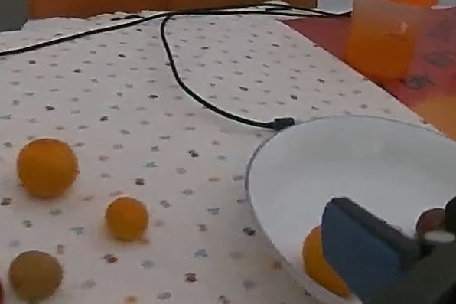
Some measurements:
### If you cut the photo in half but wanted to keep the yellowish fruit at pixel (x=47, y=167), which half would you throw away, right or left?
right

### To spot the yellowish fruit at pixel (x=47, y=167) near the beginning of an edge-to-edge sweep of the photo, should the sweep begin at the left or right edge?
left

